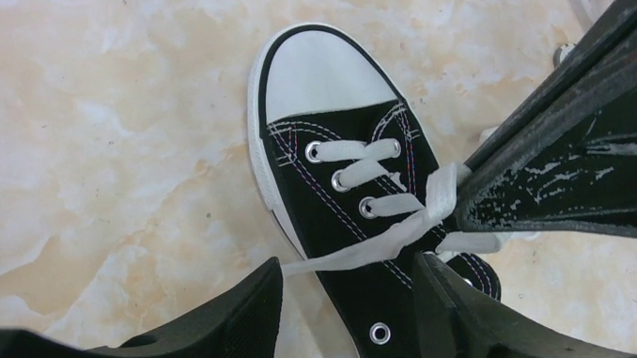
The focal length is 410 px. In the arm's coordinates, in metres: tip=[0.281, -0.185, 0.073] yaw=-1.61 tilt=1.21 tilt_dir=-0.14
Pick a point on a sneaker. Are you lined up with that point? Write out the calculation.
Sneaker: at (344, 161)
Spot straight below the gripper: (334, 278)
Offset right in the image ≈ 0.000 m
Offset up in the image ≈ 0.049 m
Image right, in the arm's axes = (cos(yaw), sin(yaw)) = (cos(-1.61), sin(-1.61)) = (-0.039, -0.999)
Image up, in the arm's axes = (-sin(yaw), cos(yaw)) = (0.999, -0.039)
Move = offset right × image right + offset up × image up = 0.000 × (-0.039, -0.999) + 0.049 × (0.999, -0.039) = (0.049, -0.002) m
Goal = tip + move = (0.281, -0.185) + (0.049, -0.002) = (0.330, -0.187) m
Distance to move = √(0.049² + (-0.002)²) = 0.049 m
Lined up (within 0.02 m)? 0.049 ≥ 0.02, so no
